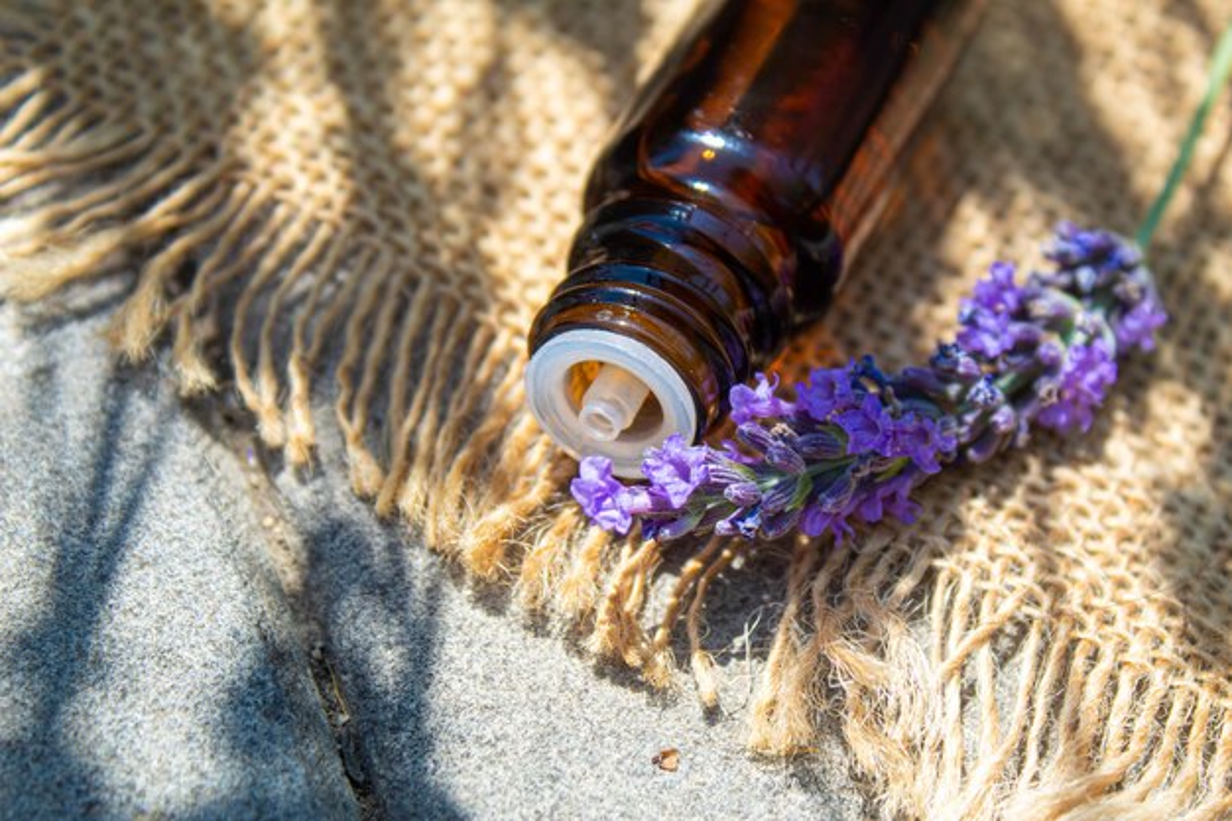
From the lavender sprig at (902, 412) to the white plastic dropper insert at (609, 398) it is 1.0 in.
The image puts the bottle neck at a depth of 6.8 in.
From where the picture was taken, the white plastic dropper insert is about 6.8 in away.
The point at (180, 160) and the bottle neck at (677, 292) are 2.2 in apart.
